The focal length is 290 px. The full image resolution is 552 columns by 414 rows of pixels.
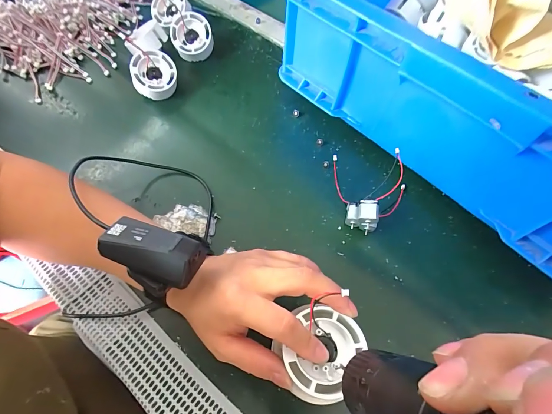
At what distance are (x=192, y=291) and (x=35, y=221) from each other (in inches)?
5.98

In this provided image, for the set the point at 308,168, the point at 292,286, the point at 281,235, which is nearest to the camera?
the point at 292,286

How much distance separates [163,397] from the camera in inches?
9.36

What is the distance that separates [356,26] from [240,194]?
7.55 inches

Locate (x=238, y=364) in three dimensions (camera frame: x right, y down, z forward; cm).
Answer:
(-2.5, 10.7, 19.3)

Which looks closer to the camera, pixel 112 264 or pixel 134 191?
pixel 112 264

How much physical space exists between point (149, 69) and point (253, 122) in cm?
14.6

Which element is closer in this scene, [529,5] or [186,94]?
[529,5]

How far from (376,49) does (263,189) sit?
16.9 cm

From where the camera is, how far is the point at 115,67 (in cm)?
41.1

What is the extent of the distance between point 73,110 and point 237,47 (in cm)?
24.2

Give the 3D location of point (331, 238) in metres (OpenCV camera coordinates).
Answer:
(0.058, 0.034, 0.311)

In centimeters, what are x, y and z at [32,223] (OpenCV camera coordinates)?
(-20.4, 1.4, 23.9)

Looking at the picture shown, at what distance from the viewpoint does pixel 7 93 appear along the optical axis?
0.40 meters

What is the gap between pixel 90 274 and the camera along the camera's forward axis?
11.08 inches

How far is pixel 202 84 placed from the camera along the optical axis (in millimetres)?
411

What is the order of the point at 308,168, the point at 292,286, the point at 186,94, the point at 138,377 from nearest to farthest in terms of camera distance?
1. the point at 292,286
2. the point at 138,377
3. the point at 308,168
4. the point at 186,94

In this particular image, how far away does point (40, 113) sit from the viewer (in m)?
0.38

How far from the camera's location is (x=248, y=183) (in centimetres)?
33.9

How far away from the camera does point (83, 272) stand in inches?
11.07

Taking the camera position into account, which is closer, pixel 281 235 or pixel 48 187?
pixel 48 187

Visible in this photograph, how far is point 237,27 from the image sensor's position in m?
0.45

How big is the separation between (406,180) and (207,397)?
295mm
